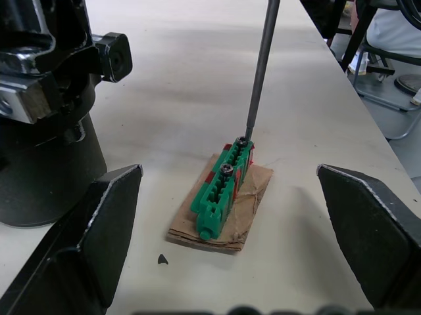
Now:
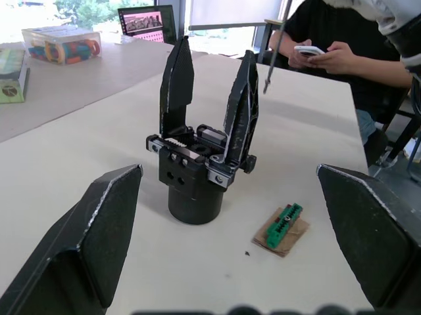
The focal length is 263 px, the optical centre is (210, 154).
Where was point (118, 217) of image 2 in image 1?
on the gripper
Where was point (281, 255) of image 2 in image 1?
[232, 249]
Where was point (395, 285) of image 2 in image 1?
on the gripper
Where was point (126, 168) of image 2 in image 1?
on the gripper
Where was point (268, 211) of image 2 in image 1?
[197, 164]
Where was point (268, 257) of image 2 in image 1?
[201, 262]
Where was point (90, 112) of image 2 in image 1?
out of view
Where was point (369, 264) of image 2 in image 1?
on the gripper
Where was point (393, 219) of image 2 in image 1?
on the gripper
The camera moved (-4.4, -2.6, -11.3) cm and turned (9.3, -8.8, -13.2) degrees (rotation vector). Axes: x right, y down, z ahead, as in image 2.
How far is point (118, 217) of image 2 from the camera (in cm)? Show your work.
Same point in image 1: it moves with the camera, so can't triangulate
Estimated depth ≈ 7.8 cm
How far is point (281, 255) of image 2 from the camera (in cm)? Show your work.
Same point in image 1: (232, 249)
Lens distortion: small
Without the rotation = (232, 249) rotated by (-9.3, 8.8, 13.2) degrees = (247, 311)
Disparity in y = 311 - 255 = 56 px
Pixels from centre = 311 - 154 = 157 px
Depth = (focal length × move down - pixels from centre × move ahead) / disparity = (263 × (-2.6) - 157 × (-11.3)) / 56 = (-683.8 - (-1774.1)) / 56 = 1090.3 / 56 = 19.5 cm
